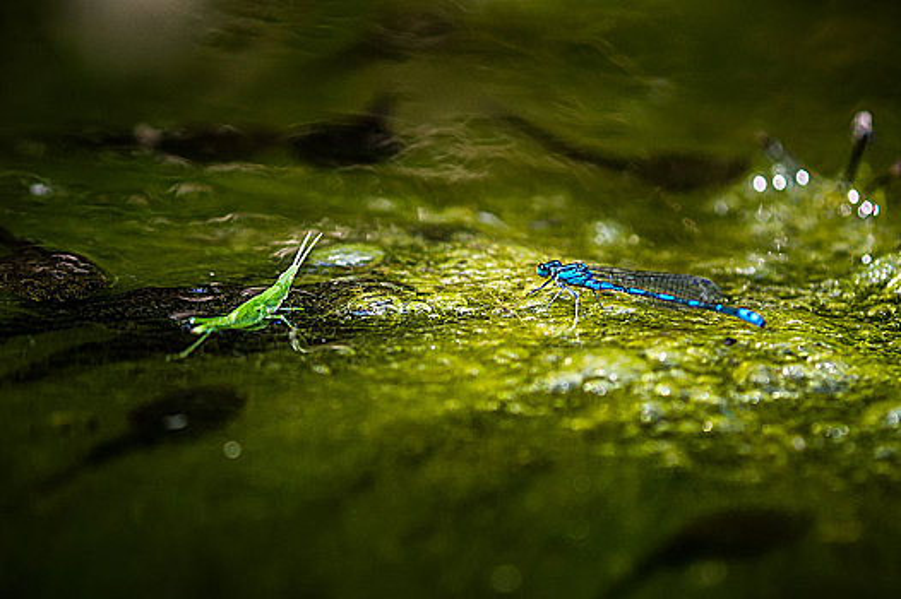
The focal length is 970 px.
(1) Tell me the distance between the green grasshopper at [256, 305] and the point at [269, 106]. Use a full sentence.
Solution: Measured in 3D, the distance from the green grasshopper at [256, 305] to the point at [269, 106] is 76 millimetres.
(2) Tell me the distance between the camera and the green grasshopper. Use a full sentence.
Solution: The green grasshopper sits 141 millimetres from the camera.
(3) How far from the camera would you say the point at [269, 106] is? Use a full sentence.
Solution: Along the camera's viewing axis, the point at [269, 106] is 204 millimetres out.
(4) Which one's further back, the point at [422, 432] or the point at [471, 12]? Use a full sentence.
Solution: Of the point at [422, 432] and the point at [471, 12], the more distant from the viewpoint is the point at [471, 12].
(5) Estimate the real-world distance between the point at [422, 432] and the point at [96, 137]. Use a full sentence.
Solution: The estimated distance from the point at [96, 137] to the point at [422, 432] is 111 millimetres.
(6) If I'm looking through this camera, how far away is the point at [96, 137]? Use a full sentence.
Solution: The range from the camera to the point at [96, 137] is 195 millimetres.
